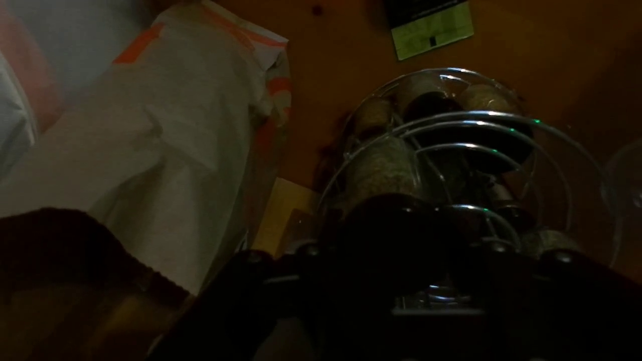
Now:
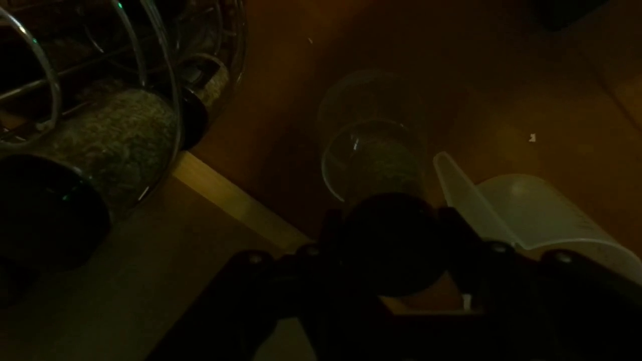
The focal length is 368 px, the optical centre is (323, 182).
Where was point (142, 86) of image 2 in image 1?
[546, 230]
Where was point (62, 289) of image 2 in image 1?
out of view
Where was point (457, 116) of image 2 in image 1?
out of view
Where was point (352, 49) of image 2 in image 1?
[613, 121]
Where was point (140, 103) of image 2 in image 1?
[568, 246]
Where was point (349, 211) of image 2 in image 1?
moved
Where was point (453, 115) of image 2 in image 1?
out of view
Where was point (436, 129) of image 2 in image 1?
out of view
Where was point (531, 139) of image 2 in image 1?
out of view
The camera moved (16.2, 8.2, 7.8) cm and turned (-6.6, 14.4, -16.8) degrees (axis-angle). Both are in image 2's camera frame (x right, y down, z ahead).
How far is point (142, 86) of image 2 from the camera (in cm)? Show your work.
Same point in image 1: (546, 230)
Lens distortion: small
Corrected for the turn = (546, 230) rotated by (6.6, -14.4, 16.8) degrees = (419, 228)
Disparity in x = 419 - 142 = 277 px
Pixels from centre = 419 - 323 = 96 px
Depth = (focal length · move right - pixels from centre · move ahead) / disparity = (368 · 16.2 - 96 · 7.8) / 277 = (5961.6 - 748.8) / 277 = 5212.8 / 277 = 18.8 cm
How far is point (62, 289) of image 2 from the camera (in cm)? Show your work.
Same point in image 1: out of view, so can't triangulate
Estimated depth ≈ 23.0 cm
